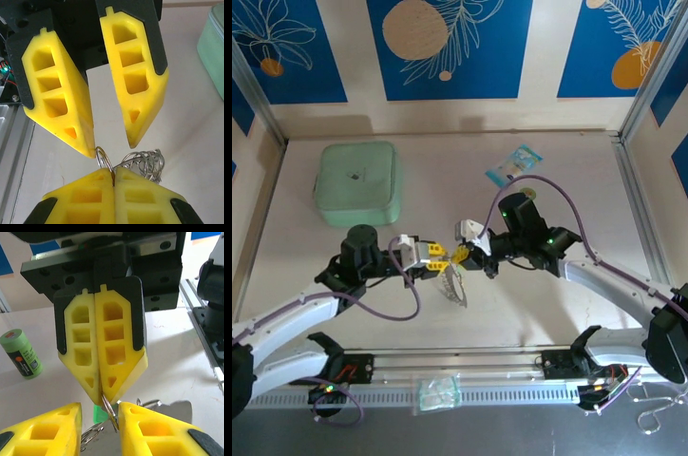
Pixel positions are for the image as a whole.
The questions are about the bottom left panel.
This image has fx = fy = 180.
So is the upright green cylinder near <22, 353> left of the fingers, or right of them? left
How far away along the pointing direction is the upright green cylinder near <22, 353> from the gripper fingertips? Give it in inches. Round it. 10
